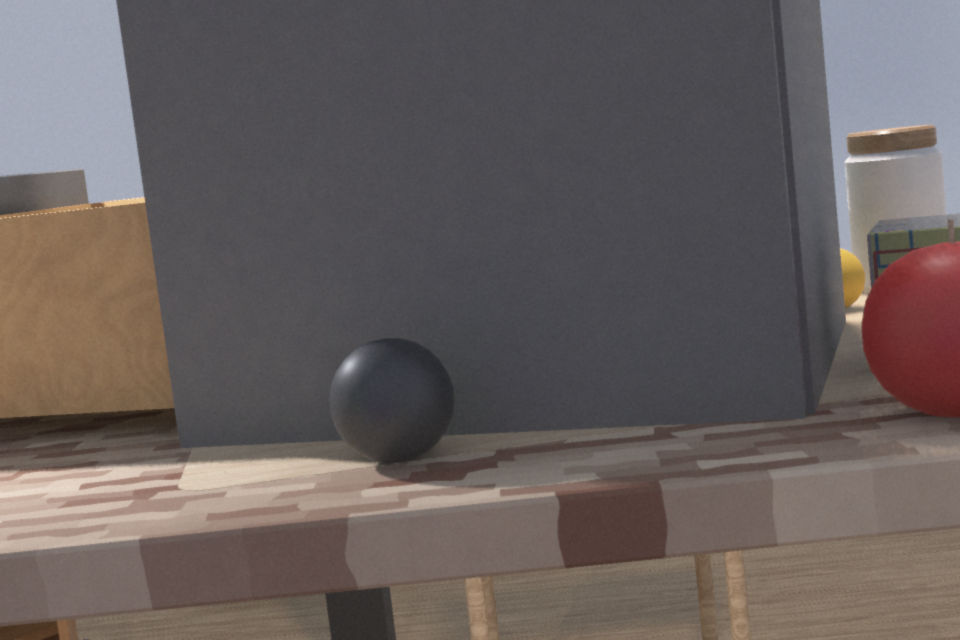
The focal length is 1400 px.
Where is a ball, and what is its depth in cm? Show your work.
Location: (391, 400)
Edges: (348, 356), (435, 444)
Span in pixels = √((435 − 348)² + (444 − 356)²) = 124 px
Real span ≈ 5.5 cm
Depth = focal length × real span / span in pixels = 1400 × 5.5 / 124 = 62.1 cm
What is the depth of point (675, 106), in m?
0.629
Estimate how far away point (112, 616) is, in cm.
341.1
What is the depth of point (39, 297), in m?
0.775
